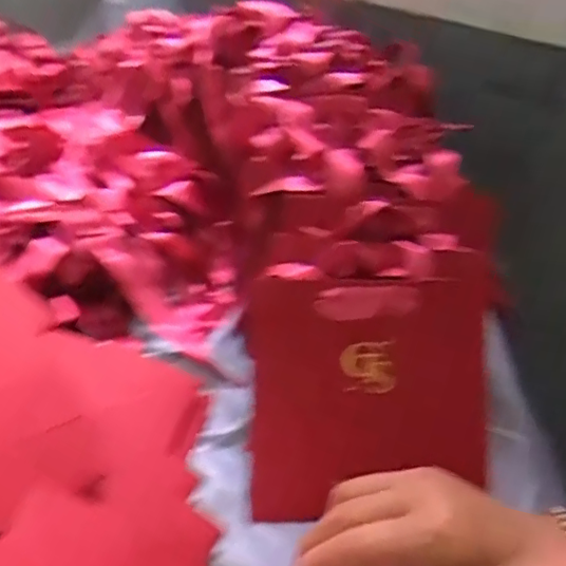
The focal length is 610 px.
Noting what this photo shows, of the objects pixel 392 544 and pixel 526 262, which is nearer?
pixel 392 544

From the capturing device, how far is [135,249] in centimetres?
46.1

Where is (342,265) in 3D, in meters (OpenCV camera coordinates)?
(0.037, -0.011, 0.373)

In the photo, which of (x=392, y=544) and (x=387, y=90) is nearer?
(x=392, y=544)

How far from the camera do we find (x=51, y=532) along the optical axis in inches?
11.08

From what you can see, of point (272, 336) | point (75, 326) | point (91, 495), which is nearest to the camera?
point (91, 495)

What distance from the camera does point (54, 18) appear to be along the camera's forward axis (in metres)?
1.224

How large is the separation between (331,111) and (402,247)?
185 mm

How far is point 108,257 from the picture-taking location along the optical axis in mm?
452

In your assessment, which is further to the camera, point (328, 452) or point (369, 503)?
point (328, 452)

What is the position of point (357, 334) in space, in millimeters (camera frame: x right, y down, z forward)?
(43, 30, 353)

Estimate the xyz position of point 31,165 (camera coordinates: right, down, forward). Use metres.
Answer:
(-0.215, -0.100, 0.516)

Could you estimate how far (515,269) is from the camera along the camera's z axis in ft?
1.904

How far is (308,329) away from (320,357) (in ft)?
0.061

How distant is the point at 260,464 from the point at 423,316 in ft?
0.449

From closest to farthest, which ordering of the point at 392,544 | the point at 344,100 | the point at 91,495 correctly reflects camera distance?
the point at 392,544
the point at 91,495
the point at 344,100

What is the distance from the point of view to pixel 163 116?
0.639 metres

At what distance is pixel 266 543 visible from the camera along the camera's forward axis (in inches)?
12.92

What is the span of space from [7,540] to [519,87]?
0.600 metres

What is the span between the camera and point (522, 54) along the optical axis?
62.2 cm

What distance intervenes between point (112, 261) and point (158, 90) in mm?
241

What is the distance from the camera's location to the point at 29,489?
0.293 meters

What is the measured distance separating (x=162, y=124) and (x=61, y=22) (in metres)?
0.747
